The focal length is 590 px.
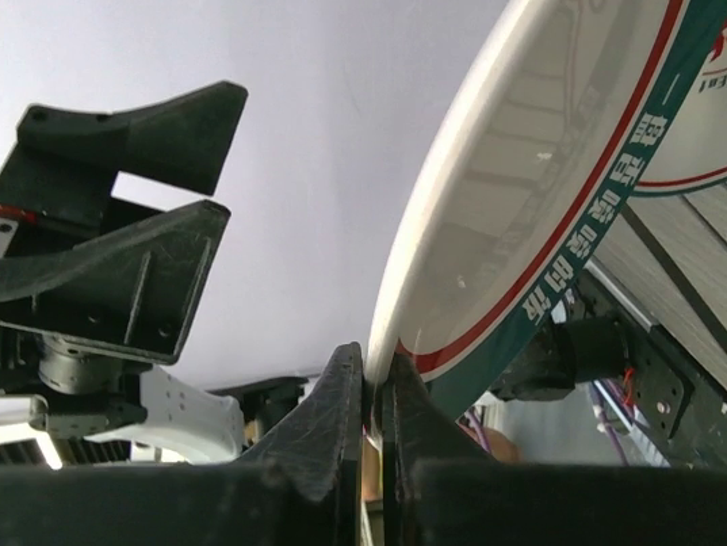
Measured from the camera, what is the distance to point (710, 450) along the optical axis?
0.457 meters

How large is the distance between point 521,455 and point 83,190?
0.781 m

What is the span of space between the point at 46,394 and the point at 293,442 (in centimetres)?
35.5

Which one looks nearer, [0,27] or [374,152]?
[0,27]

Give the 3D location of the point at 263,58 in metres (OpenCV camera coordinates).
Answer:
(-0.114, -0.244, 0.678)

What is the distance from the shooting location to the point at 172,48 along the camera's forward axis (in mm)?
658

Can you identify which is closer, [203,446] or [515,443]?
[203,446]

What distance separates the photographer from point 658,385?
0.506 m

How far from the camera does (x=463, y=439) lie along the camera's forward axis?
0.082m

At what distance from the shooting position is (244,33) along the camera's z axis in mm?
661

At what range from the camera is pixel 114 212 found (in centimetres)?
31.7

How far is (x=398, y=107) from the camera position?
0.732 meters

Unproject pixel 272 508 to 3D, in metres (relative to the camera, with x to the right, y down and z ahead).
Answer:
(-0.005, 0.013, 0.033)

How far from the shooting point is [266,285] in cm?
83.7

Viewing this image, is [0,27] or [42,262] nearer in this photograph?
[42,262]

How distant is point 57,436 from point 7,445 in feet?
2.044

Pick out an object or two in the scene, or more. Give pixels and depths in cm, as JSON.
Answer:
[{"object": "white plate", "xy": [540, 193], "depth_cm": 15.5}]
